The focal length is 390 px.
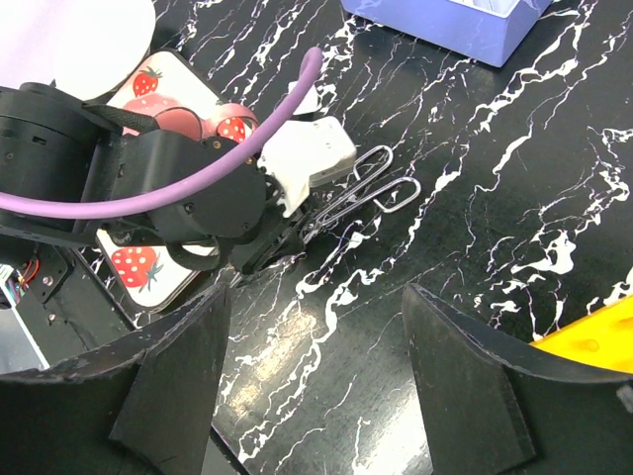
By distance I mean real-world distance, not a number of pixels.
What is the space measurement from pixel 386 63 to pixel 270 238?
0.284 meters

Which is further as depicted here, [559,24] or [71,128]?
[559,24]

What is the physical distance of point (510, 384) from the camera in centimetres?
6.5

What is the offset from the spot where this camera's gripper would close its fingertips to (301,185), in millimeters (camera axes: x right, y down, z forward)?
(-11, -58, 119)

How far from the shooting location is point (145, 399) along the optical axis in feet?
0.256

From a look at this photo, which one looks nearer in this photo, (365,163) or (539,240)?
(539,240)

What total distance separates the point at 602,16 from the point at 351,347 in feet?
1.359

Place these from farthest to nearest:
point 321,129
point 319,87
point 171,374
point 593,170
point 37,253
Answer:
point 37,253, point 319,87, point 593,170, point 321,129, point 171,374

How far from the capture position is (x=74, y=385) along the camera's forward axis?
0.056 metres

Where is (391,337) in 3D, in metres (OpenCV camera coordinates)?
(0.068, 0.093, 0.374)

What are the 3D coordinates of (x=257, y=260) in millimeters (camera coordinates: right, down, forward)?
(-54, 16, 337)

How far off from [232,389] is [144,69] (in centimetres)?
50.3

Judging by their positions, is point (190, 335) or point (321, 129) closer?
point (190, 335)

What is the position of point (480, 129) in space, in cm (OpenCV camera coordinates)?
(16.5, -11.6, 39.7)

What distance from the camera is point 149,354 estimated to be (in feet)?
0.268

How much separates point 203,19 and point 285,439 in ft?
2.002

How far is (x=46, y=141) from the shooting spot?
0.668ft

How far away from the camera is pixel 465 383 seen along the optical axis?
8.5 cm

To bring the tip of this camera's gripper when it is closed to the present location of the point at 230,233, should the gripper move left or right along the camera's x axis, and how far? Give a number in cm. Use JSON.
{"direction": "left", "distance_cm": 4.7}

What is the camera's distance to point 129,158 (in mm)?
211

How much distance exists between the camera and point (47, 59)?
718mm

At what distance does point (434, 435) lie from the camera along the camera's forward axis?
0.110m

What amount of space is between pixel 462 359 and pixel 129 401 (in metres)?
0.070

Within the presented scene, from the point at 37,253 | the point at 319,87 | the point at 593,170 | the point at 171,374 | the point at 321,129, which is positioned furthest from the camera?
the point at 37,253

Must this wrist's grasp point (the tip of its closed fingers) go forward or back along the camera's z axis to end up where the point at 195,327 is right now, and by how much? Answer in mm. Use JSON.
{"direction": "back", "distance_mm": 42}

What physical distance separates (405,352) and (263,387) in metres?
0.154

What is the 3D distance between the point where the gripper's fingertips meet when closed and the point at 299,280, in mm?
278
